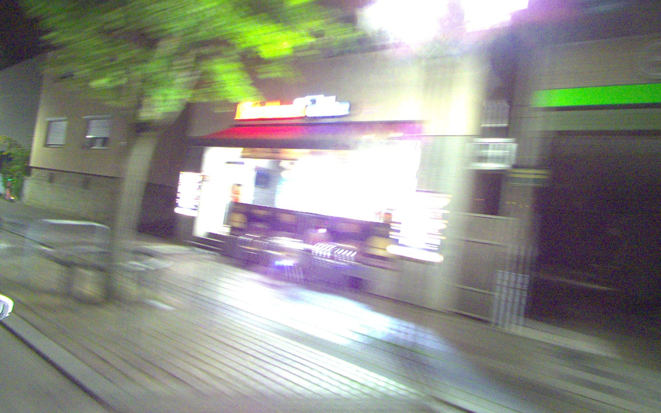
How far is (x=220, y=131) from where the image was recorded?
390 inches

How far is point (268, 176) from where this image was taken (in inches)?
510

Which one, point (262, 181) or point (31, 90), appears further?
point (31, 90)

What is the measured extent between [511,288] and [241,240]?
6531 mm

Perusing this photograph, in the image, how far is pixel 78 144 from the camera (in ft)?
47.2

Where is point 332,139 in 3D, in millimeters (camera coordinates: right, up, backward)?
(5, 1333, -6209)

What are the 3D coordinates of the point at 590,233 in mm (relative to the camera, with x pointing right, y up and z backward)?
(28821, -1863, -37796)

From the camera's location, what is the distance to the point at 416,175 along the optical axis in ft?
22.3

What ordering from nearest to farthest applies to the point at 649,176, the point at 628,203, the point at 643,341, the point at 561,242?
the point at 643,341, the point at 649,176, the point at 628,203, the point at 561,242

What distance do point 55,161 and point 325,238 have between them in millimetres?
14779

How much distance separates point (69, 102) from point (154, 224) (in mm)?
7056

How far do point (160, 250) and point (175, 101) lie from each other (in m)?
5.66

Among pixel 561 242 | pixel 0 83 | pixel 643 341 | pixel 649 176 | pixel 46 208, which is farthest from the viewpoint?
pixel 561 242

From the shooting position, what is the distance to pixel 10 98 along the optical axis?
21227 mm

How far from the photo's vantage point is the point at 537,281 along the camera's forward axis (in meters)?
14.7

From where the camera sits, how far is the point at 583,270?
23.9 metres

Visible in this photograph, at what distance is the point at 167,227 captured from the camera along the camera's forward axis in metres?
13.2

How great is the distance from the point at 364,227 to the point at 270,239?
2.66 m

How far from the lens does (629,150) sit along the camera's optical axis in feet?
19.0

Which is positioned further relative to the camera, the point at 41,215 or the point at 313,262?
the point at 41,215

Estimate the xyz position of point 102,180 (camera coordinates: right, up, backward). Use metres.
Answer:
(-8.90, 1.33, -13.18)

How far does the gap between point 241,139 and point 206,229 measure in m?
3.95

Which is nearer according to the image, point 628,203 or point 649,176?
point 649,176
